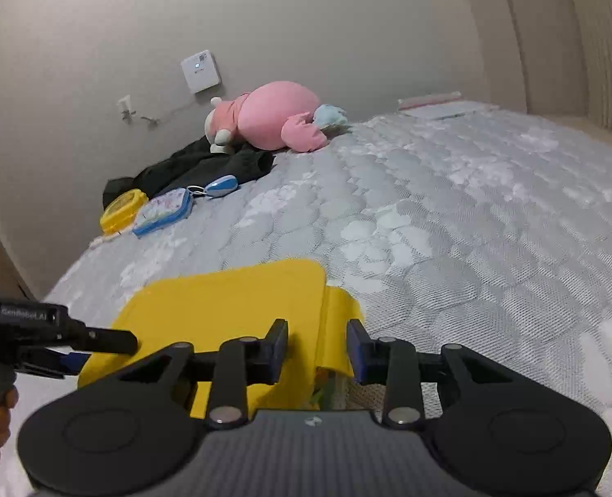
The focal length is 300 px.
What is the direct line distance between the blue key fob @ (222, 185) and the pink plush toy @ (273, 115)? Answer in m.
0.31 m
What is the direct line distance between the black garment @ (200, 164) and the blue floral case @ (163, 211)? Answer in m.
0.23 m
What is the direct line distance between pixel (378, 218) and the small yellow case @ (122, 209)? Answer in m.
0.69 m
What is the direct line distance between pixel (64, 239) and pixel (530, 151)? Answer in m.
2.12 m
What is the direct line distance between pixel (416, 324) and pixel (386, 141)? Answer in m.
0.61 m
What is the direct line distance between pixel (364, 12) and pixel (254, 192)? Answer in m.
0.91 m
